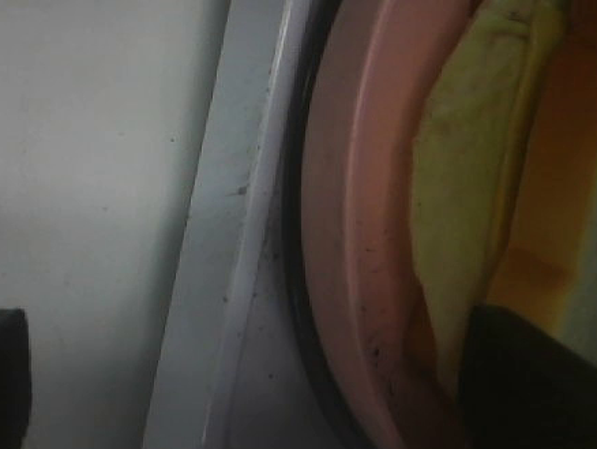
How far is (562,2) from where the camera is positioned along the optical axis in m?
0.20

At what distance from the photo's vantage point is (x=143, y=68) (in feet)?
0.67

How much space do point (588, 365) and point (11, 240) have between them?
0.500ft

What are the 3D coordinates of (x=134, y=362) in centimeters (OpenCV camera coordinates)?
(-5.4, 4.5, 22.3)

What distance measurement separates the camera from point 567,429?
9.2cm

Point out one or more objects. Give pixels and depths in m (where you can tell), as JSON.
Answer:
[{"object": "sandwich", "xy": [487, 154], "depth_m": 0.194}, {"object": "round pink plate", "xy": [356, 194]}]

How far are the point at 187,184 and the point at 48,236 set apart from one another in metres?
0.05

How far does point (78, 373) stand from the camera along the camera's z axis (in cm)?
21.1

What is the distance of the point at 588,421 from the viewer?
0.09 m

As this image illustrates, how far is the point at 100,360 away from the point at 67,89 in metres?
0.09

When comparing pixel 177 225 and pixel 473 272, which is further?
pixel 177 225

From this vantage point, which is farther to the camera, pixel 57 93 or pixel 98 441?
pixel 98 441

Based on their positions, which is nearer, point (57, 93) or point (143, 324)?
point (57, 93)

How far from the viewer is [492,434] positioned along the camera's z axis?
114 millimetres

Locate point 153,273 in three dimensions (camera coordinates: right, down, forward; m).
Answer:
(-0.047, 0.016, 0.221)

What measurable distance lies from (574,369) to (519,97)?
0.371ft

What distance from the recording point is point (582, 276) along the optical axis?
191 millimetres

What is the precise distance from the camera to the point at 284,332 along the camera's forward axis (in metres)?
0.20
